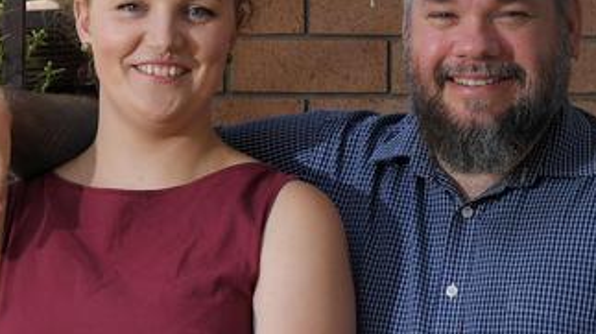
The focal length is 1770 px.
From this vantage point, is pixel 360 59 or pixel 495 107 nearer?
pixel 495 107

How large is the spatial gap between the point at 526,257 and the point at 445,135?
0.25 metres

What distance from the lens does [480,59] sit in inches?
109

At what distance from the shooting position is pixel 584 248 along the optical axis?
8.71 ft

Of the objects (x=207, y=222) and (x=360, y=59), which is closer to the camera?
(x=207, y=222)

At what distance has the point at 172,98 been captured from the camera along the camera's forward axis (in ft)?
8.44

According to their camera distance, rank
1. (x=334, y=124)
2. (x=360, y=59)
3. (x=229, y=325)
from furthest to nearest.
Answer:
1. (x=360, y=59)
2. (x=334, y=124)
3. (x=229, y=325)

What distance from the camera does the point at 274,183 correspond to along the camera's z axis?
8.69 feet

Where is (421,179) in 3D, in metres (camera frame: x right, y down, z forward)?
(0.20, 0.02, 2.84)

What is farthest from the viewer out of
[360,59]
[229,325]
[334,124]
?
[360,59]

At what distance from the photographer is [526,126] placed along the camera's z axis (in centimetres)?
277

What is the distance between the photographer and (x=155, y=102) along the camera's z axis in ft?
8.45

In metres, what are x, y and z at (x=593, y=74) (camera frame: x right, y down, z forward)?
(0.62, -0.19, 3.71)

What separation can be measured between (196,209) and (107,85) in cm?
22

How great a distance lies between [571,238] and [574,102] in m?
1.09

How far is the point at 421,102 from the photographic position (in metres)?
2.84

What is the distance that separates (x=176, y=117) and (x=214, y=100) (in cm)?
112

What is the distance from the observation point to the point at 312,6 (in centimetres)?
376

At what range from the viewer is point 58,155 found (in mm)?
2766

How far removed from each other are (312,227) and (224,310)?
0.18m

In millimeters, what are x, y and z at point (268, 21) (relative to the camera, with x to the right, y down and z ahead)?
(-63, -309, 3759)

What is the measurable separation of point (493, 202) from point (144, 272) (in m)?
0.58

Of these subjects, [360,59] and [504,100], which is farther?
[360,59]
